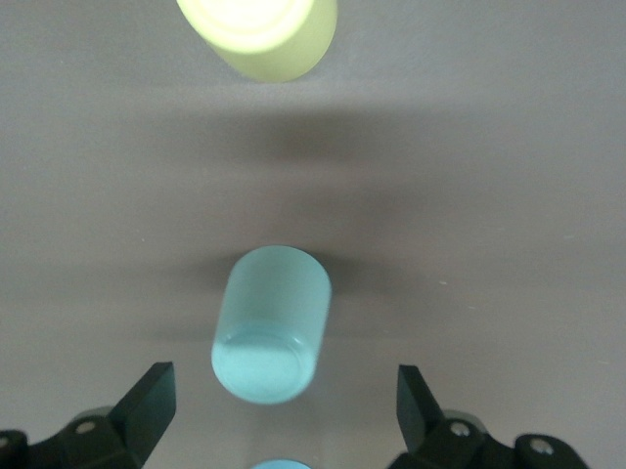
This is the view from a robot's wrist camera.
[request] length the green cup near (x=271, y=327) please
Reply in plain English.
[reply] around 10.3 centimeters
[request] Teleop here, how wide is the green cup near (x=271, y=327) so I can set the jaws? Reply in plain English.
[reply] The green cup near (x=271, y=327): about 6.2 centimeters.
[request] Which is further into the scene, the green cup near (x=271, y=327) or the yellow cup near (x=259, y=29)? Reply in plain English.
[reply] The green cup lies farther out.
